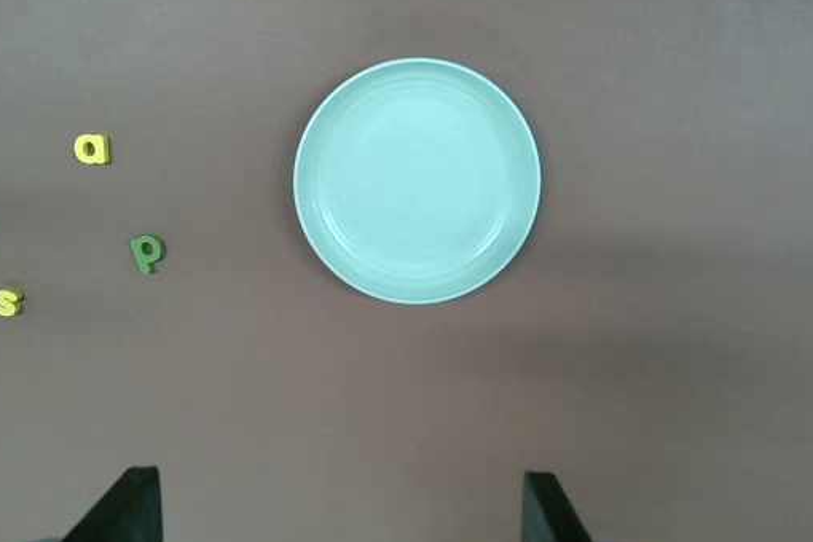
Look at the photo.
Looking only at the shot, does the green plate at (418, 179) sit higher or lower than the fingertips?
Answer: higher
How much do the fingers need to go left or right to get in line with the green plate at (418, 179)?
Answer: 3.9 cm to the right
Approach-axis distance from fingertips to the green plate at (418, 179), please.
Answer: 36.4 cm
